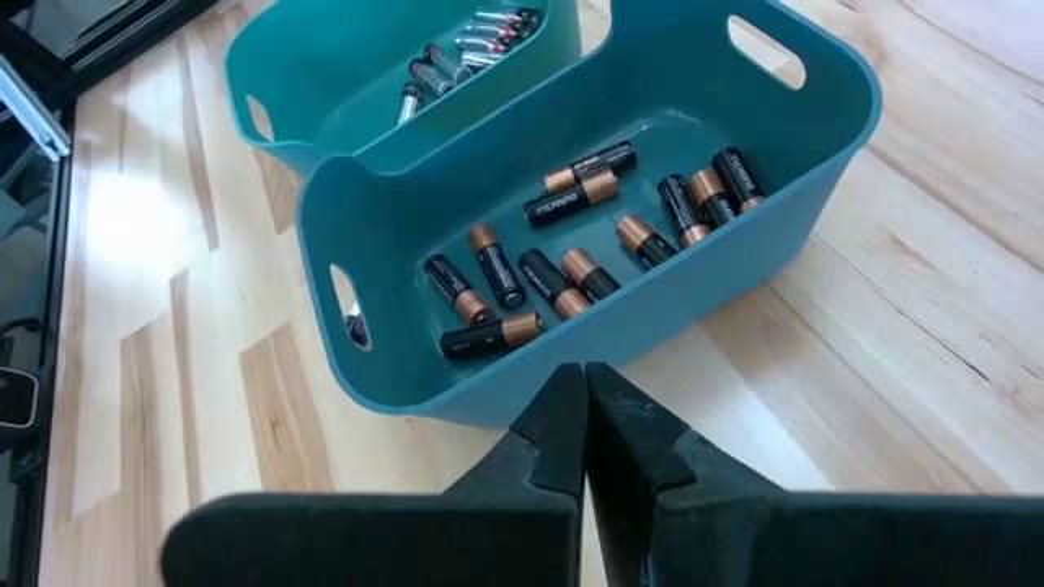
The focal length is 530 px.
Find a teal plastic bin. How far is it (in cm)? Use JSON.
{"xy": [669, 92], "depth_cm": 27.3}
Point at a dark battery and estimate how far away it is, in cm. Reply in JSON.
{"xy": [495, 263], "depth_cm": 26.4}
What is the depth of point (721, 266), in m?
0.19
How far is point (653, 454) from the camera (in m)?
0.07
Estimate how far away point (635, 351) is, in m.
0.22
